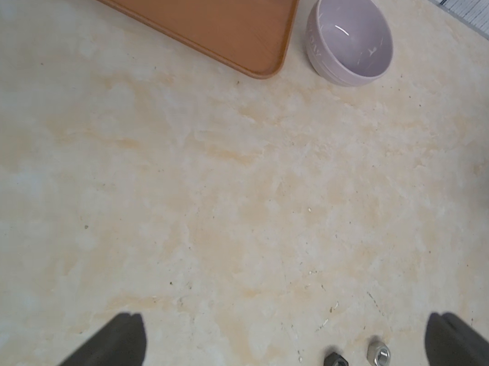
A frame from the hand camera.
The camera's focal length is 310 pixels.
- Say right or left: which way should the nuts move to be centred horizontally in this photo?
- Left.
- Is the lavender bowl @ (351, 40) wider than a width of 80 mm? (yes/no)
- Yes.
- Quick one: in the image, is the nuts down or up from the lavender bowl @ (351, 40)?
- Down.
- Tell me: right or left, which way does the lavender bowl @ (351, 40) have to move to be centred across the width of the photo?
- Left.
